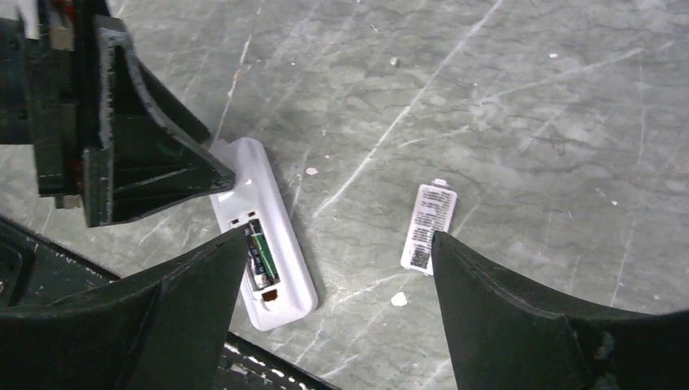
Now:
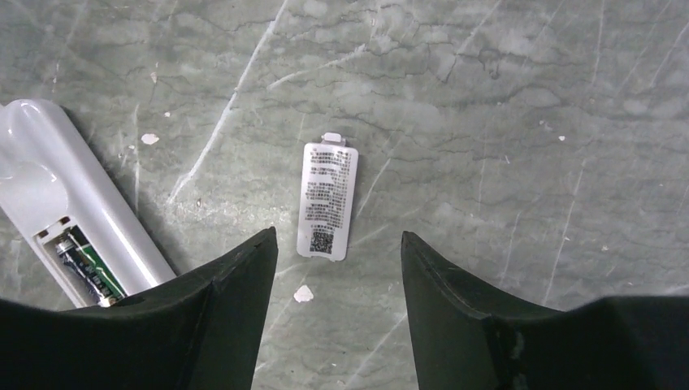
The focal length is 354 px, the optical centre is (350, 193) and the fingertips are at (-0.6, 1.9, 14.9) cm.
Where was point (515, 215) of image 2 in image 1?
[576, 258]
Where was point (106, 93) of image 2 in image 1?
[290, 139]
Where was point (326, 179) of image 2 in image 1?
[431, 211]
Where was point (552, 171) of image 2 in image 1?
[607, 227]
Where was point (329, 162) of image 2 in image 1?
[435, 199]
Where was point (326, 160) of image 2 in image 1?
[433, 197]
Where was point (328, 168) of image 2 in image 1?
[434, 203]
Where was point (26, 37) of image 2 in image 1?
[253, 103]
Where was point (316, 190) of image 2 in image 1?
[422, 218]
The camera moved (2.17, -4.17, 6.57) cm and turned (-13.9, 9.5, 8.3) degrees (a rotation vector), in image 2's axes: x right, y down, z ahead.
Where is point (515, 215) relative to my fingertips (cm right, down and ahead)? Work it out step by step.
Same point in image 1: (576, 258)
Lens distortion: small
Without the rotation = (576, 258) rotated by (13.9, -9.5, -8.3) degrees = (500, 143)
Shift in y = 143 - 215 = -72 px
Pixels from centre = 143 - 193 = -50 px
Depth = (focal length * move down - pixels from centre * move ahead) / shift = (354 * (-4.17) - (-50) * 6.57) / (-72) = (-1476.18 - (-328.5)) / (-72) = -1147.68 / (-72) = 15.9 cm
Right of the camera = (x - centre x) * depth / focal length = (515 - 350) * 15.9 / 354 = 7.4 cm
Down from the camera = (y - centre y) * depth / focal length = (215 - 193) * 15.9 / 354 = 1.0 cm
Offset = (right, down, depth) - fingertips = (7.4, 1.0, 15.9) - (-0.6, 1.9, 14.9) = (8.0, -0.9, 1.0) cm
Would closing now pinch that exact spot? no
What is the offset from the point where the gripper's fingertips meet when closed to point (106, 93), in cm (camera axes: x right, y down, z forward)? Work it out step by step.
Same point in image 1: (290, 139)
Lens distortion: small
Without the rotation = (290, 139) rotated by (13.9, -9.5, -8.3) degrees = (206, 56)
Shift in x = 206 - 106 = 100 px
Pixels from centre = 206 - 350 = -144 px
Depth = (focal length * move right - pixels from centre * move ahead) / shift = (354 * 2.17 - (-144) * 6.57) / 100 = (768.18 - (-946.08)) / 100 = 1714.26 / 100 = 17.1 cm
Right of the camera ≈ -12.0 cm
Down from the camera ≈ -4.9 cm
Offset = (right, down, depth) - fingertips = (-12.0, -4.9, 17.1) - (-0.6, 1.9, 14.9) = (-11.4, -6.8, 2.2) cm
Would closing now pinch that exact spot? no
